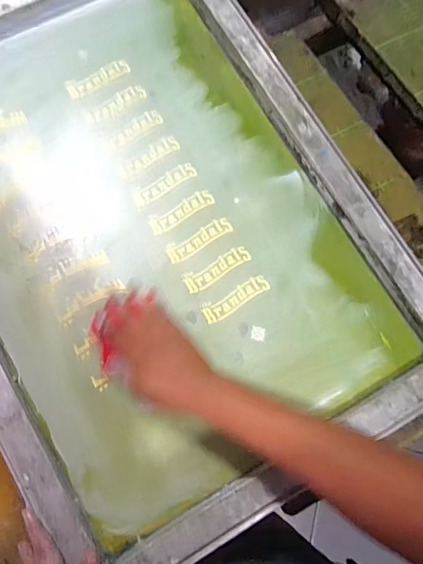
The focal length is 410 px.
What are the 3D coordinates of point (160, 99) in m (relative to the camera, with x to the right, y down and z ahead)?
(-0.073, -0.235, 0.568)

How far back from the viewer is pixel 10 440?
1.281ft

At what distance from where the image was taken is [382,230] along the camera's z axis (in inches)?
21.23

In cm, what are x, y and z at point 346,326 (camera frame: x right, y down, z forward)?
(15.7, 5.9, 52.3)

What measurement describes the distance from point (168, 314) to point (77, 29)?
405 mm

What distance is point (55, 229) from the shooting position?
491 millimetres

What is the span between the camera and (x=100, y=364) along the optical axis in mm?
455

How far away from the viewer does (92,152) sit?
1.736ft

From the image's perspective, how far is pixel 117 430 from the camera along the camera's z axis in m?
0.439

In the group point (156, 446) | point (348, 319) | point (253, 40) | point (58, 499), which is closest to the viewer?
point (58, 499)

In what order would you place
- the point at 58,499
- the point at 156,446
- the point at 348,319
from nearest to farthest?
the point at 58,499 < the point at 156,446 < the point at 348,319

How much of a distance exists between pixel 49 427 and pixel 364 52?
736 mm

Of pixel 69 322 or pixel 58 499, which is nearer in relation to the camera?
pixel 58 499

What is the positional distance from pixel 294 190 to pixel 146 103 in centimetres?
22.5

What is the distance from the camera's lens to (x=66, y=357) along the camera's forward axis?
451mm

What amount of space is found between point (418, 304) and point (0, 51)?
60.6 cm

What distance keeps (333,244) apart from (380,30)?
39.8cm

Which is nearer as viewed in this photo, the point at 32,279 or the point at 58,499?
the point at 58,499

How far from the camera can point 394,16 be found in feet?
2.443

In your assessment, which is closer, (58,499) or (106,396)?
(58,499)

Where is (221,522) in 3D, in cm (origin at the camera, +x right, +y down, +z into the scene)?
(0.8, 25.0, 40.7)

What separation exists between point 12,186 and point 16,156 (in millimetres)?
42

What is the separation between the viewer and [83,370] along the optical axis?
449 mm
